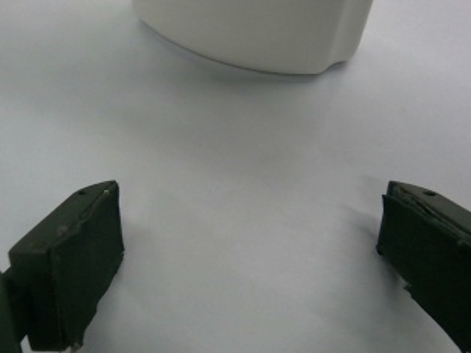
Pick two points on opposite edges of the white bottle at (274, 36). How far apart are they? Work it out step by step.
Physical span ≈ 7.8 cm
Opposite edges: (166, 36), (360, 36)
Span in pixels = 360 - 166 = 194 px
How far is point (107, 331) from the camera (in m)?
0.091
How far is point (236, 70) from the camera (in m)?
0.136
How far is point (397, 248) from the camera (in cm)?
8.1
